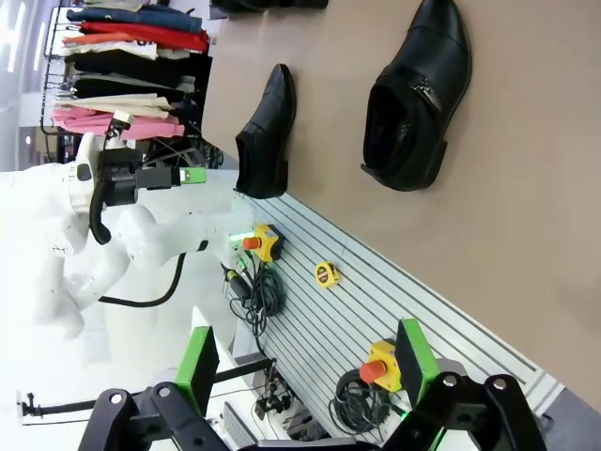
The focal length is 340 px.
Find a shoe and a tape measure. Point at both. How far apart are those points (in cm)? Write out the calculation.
Shoe: at (416, 94), depth: about 33.9 cm
Tape measure: at (326, 274), depth: about 78.5 cm
Gap in the image plane: about 26.1 cm
Depth gap = 78.5 - 33.9 = 44.6 cm
Straight-line distance = sqrt(gap in the image plane^2 + depth gap^2) = sqrt(26.1^2 + 44.6^2) = 51.7 cm
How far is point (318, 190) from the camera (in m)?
0.60
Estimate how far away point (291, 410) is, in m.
0.94
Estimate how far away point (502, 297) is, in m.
0.35
